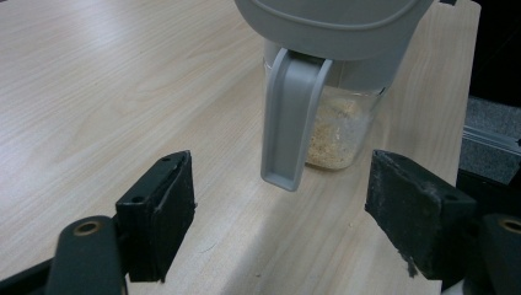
[request] With col = 1 - int(2 * x / width), which index would the grey lid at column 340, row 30 get, column 0 or column 1?
1) column 0
2) column 1
[reply] 1
[request] For the longest reach from an image edge to the grey lid, should the arm enter from the right or left edge?
1) right
2) left
[reply] 2
